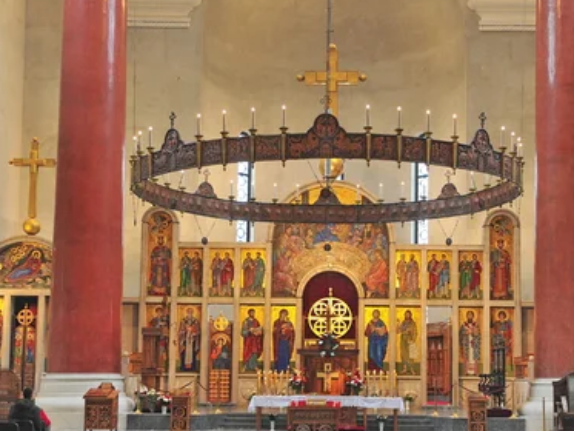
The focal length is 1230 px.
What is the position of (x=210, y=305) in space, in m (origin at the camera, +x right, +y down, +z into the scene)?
(-1.78, 2.09, 28.69)

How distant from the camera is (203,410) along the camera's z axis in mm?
26992

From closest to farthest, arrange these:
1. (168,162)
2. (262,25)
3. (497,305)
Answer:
(168,162), (497,305), (262,25)

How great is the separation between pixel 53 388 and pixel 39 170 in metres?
10.9

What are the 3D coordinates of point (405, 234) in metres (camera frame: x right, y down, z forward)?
(3.29, 0.53, 34.21)

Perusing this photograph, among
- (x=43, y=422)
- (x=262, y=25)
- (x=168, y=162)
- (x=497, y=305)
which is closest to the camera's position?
(x=43, y=422)

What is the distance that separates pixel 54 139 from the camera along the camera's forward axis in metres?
31.9

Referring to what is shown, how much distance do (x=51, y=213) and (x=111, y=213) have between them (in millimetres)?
9502

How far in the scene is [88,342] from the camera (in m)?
21.7

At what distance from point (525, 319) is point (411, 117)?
29.1 ft

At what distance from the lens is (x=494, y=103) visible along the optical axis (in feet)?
105

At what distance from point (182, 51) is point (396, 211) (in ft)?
31.9

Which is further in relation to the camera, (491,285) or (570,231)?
(491,285)

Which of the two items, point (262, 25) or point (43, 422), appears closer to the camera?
point (43, 422)

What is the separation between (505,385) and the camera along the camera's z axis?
24889mm

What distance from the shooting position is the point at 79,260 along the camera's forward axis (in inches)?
858

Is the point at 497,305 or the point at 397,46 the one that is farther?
the point at 397,46

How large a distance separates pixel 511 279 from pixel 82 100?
1141 cm

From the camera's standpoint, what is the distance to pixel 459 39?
33663 mm

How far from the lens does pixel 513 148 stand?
3163 centimetres

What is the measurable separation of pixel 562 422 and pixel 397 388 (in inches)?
301

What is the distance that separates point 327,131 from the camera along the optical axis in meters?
18.4

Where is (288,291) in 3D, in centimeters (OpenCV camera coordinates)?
(4, 181, 2936)
